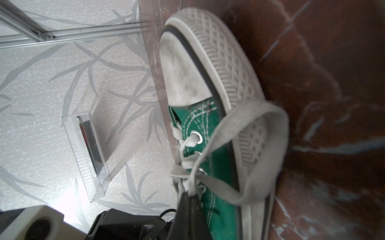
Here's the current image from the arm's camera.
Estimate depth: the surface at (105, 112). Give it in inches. 26in
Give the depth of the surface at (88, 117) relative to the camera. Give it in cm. 63cm
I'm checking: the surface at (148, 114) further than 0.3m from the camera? yes
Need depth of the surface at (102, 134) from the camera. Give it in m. 0.67m
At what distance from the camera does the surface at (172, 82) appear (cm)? 9cm
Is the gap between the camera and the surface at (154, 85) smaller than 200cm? yes
